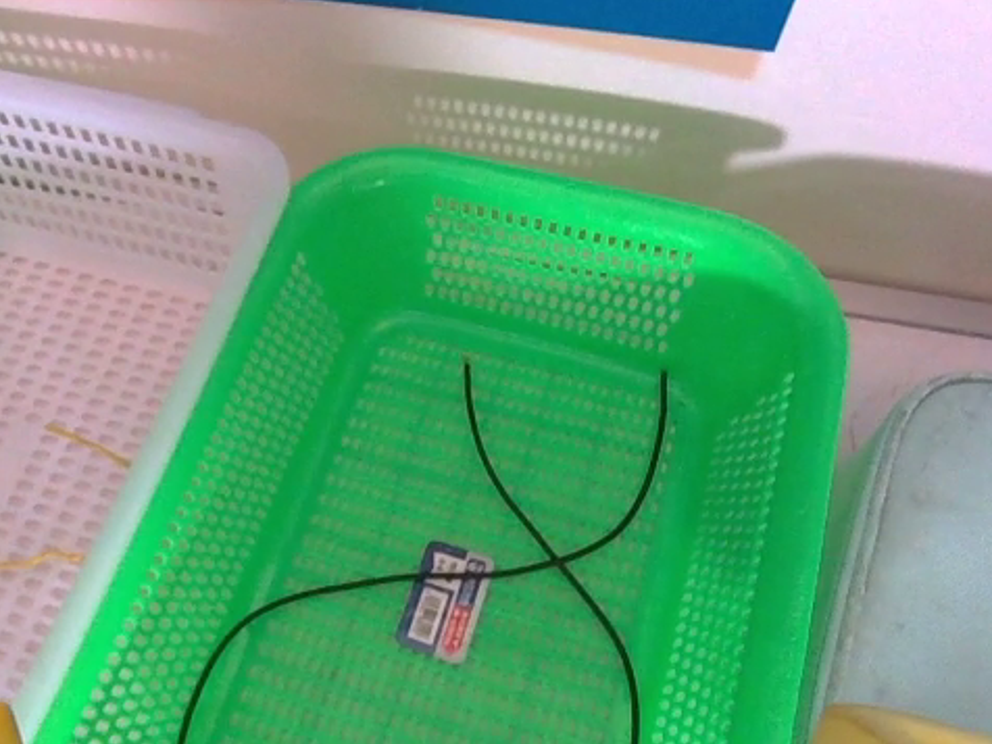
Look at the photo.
open gripper how much for the small label at column 442, row 609? In centimetres, please. Roughly is fine. Leave out the unit.
3
How far does the small label at column 442, row 609 extend at its longest? In centimetres, please. Roughly is fine. Leave out the unit.
5
Which has more distance from the camera: the white basket at column 59, row 238 or the small label at column 442, row 609?
white basket
